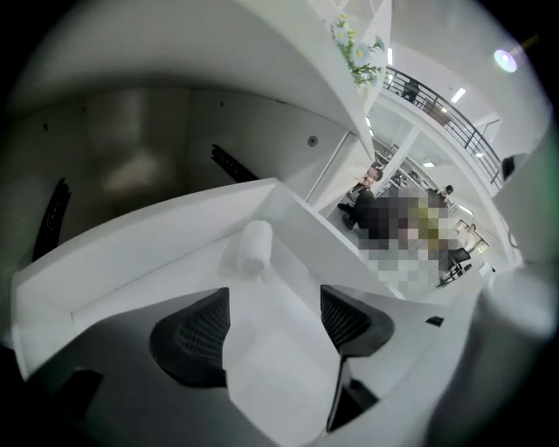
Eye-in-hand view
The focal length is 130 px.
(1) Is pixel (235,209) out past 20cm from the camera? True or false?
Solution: false
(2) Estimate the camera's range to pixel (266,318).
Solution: 13.4cm
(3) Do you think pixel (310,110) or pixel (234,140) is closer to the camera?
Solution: pixel (310,110)
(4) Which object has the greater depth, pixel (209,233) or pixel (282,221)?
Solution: pixel (282,221)
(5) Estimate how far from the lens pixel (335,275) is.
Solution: 16.3cm
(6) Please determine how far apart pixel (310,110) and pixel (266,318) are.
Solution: 25.8cm
